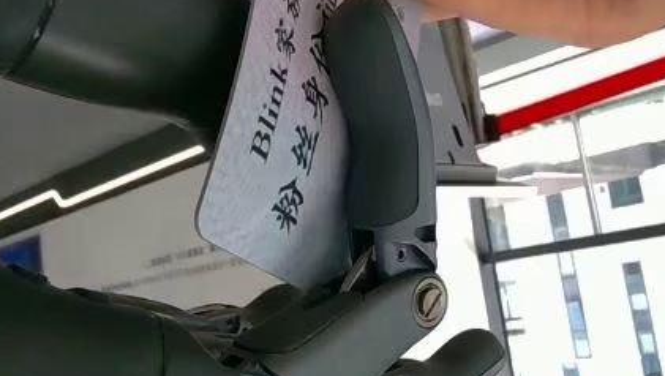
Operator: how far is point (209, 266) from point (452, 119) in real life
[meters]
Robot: 3.07
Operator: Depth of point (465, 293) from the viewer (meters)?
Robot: 3.97
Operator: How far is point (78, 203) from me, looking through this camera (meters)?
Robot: 5.51
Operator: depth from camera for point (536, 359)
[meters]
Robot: 4.09
